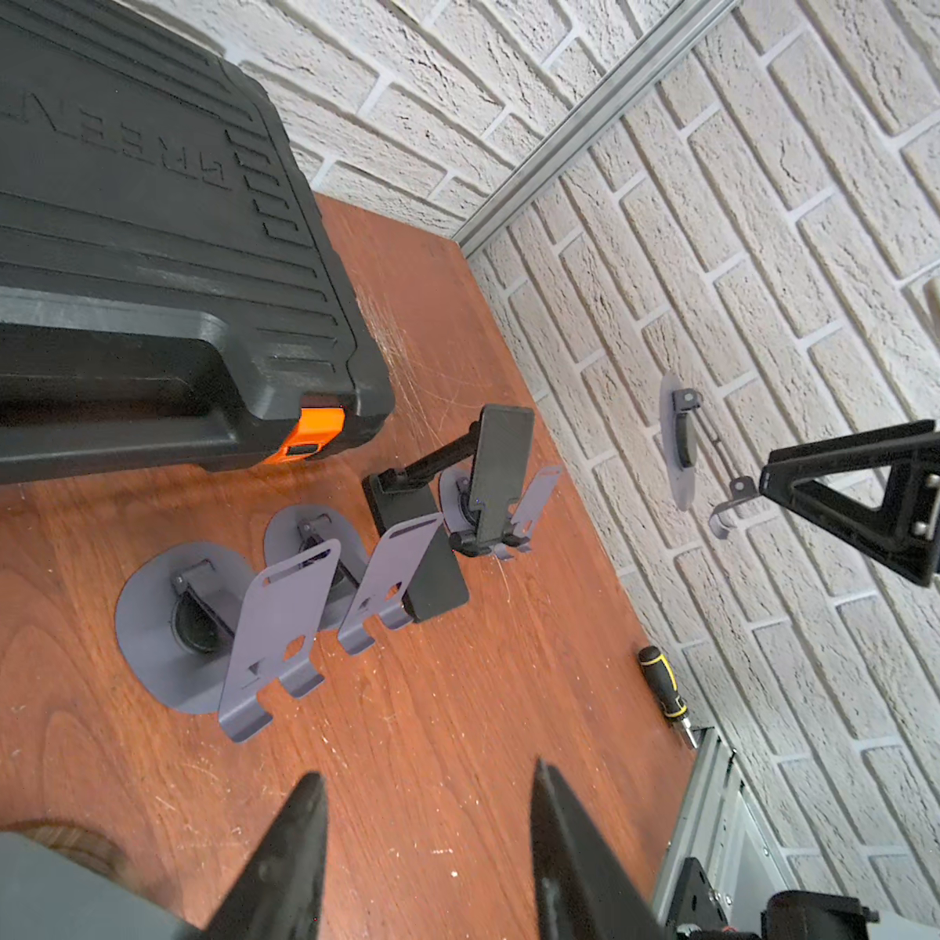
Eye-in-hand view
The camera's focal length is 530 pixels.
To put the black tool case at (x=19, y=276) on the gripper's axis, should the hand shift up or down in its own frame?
up
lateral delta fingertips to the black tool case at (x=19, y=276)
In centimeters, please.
16.9 to the left
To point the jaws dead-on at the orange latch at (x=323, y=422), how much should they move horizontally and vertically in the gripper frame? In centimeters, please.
6.8 to the left, then 2.6 down
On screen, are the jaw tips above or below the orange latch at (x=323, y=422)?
below
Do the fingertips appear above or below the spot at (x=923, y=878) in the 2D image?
above
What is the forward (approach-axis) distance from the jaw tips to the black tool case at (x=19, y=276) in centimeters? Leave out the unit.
16.6
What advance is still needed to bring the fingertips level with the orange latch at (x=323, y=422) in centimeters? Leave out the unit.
24.3
